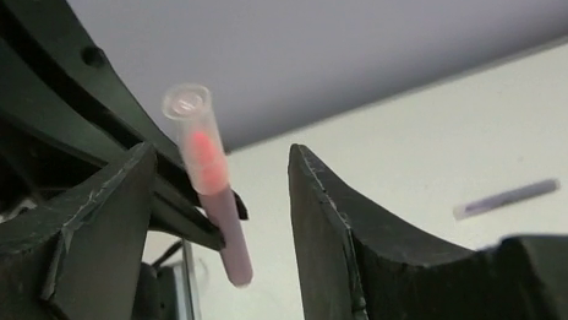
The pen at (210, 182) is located 13 mm from the end effector's fingertips.
